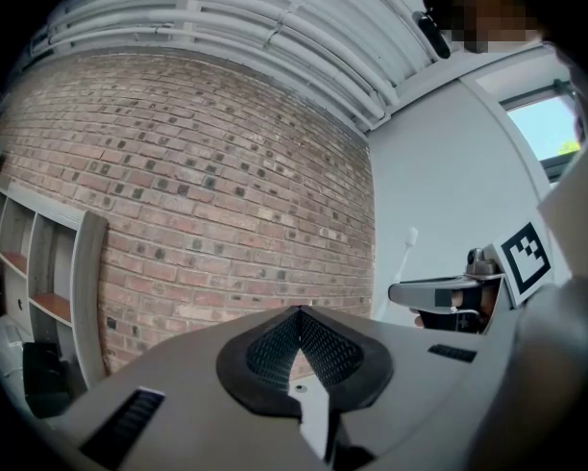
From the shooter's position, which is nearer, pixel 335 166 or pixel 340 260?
pixel 340 260

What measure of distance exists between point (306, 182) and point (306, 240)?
0.30 meters

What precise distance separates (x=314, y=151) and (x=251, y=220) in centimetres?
57.2

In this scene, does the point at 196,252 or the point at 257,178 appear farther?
the point at 257,178

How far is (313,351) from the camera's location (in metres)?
0.08

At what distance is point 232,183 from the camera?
0.53 meters

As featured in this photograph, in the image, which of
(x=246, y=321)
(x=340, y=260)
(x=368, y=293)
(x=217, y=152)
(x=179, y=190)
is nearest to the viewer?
(x=246, y=321)

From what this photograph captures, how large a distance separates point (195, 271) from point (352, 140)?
135.5cm

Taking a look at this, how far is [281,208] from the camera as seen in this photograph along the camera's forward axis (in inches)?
24.34

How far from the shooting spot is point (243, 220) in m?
0.53

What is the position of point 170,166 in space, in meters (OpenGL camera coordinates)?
(-0.452, 0.252, -0.411)

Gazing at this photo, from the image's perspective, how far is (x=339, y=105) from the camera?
98.3cm

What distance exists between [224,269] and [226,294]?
0.291ft

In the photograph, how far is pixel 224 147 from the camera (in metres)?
0.52

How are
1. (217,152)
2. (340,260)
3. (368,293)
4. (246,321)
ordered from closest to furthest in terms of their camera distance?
(246,321) < (217,152) < (340,260) < (368,293)

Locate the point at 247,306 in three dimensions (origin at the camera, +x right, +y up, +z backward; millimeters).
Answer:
(-173, -260, -491)

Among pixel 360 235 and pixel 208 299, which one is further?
pixel 360 235

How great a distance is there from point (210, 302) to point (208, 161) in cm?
52.1

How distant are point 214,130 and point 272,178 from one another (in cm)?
33.8

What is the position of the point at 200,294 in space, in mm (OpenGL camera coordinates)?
(-314, -197, -420)

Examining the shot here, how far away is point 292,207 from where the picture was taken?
2.128 ft

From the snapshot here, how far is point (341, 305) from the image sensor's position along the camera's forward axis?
2.358 ft

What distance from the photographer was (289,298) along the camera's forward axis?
1.898 ft
